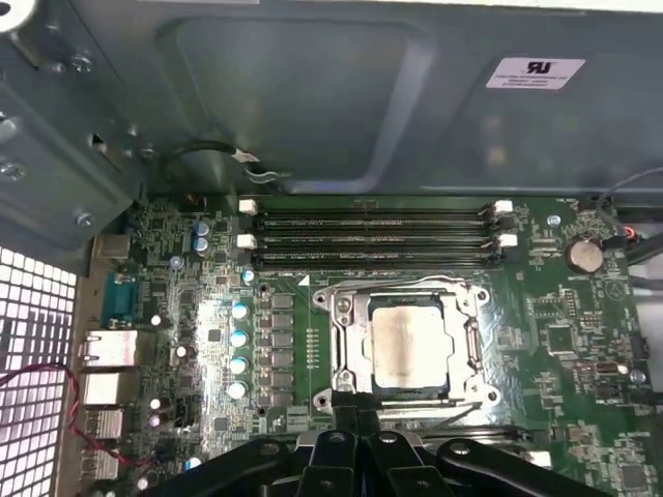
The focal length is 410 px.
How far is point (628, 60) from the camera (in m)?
0.14
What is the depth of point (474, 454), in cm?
10.7
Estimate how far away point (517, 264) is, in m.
0.25
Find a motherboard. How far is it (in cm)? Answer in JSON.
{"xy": [482, 313], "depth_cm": 24.0}
